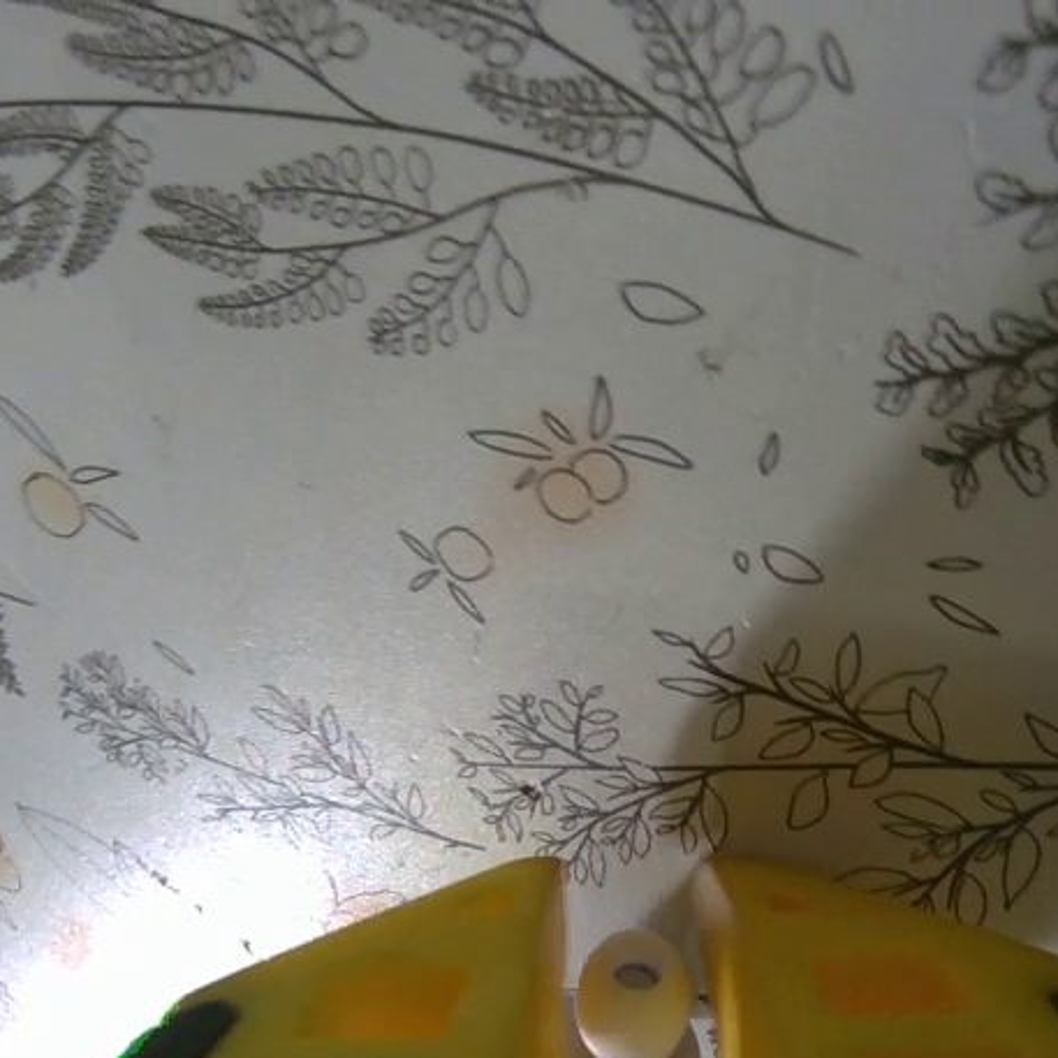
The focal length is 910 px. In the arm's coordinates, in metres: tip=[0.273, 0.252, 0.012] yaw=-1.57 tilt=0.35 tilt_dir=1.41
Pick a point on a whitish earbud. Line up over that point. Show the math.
Whitish earbud: at (633, 992)
Going straight down, the gripper lands at: (643, 899)
Offset right in the picture ~ 0.001 m
Offset up in the picture ~ -0.004 m
Picture right, in the arm's axes = (cos(yaw), sin(yaw)) = (cos(-1.57), sin(-1.57)) = (0.001, -1.000)
Picture up, in the arm's axes = (-sin(yaw), cos(yaw)) = (1.000, 0.001)
Move = offset right * picture right + offset up * picture up = 0.001 * (0.001, -1.000) + (-0.004) * (1.000, 0.001) = (-0.004, -0.001) m
Goal = tip + move = (0.273, 0.252) + (-0.004, -0.001) = (0.269, 0.251) m
Length of the move = sqrt((-0.004)**2 + (-0.001)**2) = 0.004 m
Lined up before the move (within 0.02 m)? 0.004 < 0.02, so yes
